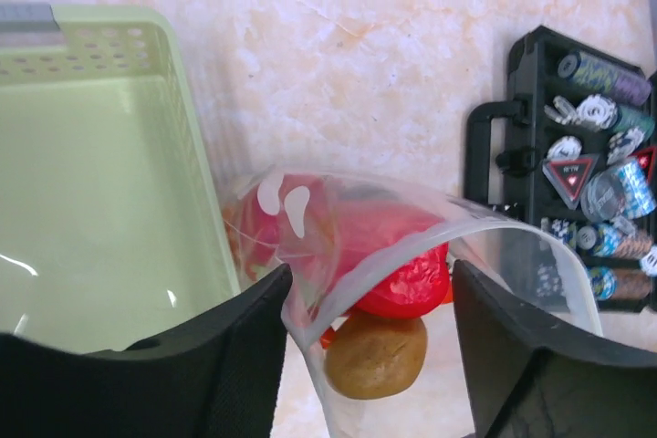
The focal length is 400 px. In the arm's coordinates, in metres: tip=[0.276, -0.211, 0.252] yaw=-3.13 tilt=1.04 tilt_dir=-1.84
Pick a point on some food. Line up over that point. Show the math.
Food: pixel (375, 353)
Where the gripper would land: (265, 265)
Gap right in the picture ≈ 0.034 m
Gap up in the picture ≈ -0.048 m
Picture right, in the arm's axes = (cos(yaw), sin(yaw)) = (cos(-3.13), sin(-3.13)) = (-1.000, -0.012)
Picture up, in the arm's axes = (-sin(yaw), cos(yaw)) = (0.012, -1.000)
Move = gap right × picture right + gap up × picture up = 0.034 × (-1.000, -0.012) + (-0.048) × (0.012, -1.000) = (-0.035, 0.048) m
New position = tip + move = (0.276, -0.211) + (-0.035, 0.048) = (0.241, -0.163) m
Length of the move = √((-0.035)² + 0.048²) = 0.059 m
Lined up before the move (within 0.02 m)? 0.059 ≥ 0.02, so no
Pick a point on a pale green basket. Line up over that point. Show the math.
Pale green basket: pixel (106, 259)
Where the gripper would land: (265, 265)
Gap right in the picture ≈ -0.125 m
Gap up in the picture ≈ 0.005 m
Picture right, in the arm's axes = (cos(yaw), sin(yaw)) = (cos(-3.13), sin(-3.13)) = (-1.000, -0.012)
Picture up, in the arm's axes = (-sin(yaw), cos(yaw)) = (0.012, -1.000)
Move = gap right × picture right + gap up × picture up = -0.125 × (-1.000, -0.012) + 0.005 × (0.012, -1.000) = (0.125, -0.004) m
New position = tip + move = (0.276, -0.211) + (0.125, -0.004) = (0.401, -0.215) m
Length of the move = √(0.125² + (-0.004)²) = 0.125 m
Lined up before the move (within 0.02 m)? 0.125 ≥ 0.02, so no
